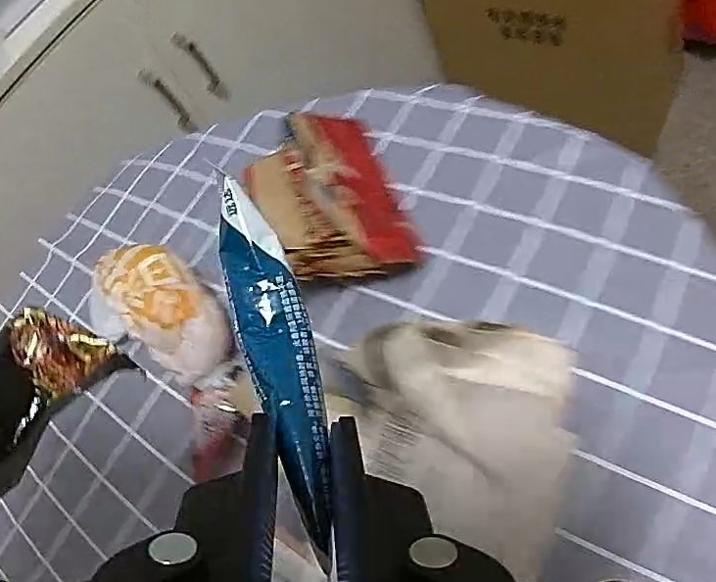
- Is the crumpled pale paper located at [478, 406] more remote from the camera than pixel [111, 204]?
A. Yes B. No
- B. No
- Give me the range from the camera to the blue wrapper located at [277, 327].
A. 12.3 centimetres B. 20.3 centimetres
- A. 12.3 centimetres
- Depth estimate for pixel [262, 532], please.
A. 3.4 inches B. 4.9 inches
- A. 3.4 inches
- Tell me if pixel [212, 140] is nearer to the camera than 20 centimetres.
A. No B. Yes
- A. No
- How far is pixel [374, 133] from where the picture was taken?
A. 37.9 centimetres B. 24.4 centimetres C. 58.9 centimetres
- A. 37.9 centimetres
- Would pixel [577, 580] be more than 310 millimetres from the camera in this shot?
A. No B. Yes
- A. No
